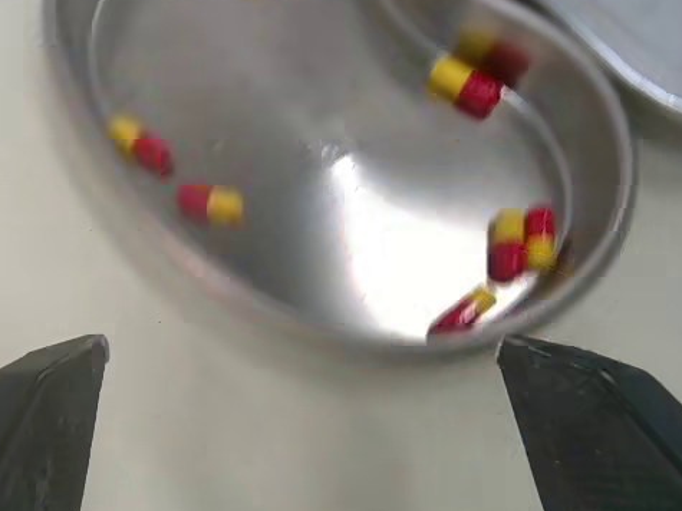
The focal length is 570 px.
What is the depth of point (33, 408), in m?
0.069
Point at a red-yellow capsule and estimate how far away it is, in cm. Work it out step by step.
Pixel: (468, 88)
Endpoints: (433, 70), (495, 105)
Size in the image = √((495 - 433)² + (105 - 70)²) = 71 px
Physical size ≈ 2.2 cm
Distance = focal length × physical size / size in the image = 570 × 2.2 / 71 = 17.7 cm
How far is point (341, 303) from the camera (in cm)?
15.9
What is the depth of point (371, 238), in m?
0.166
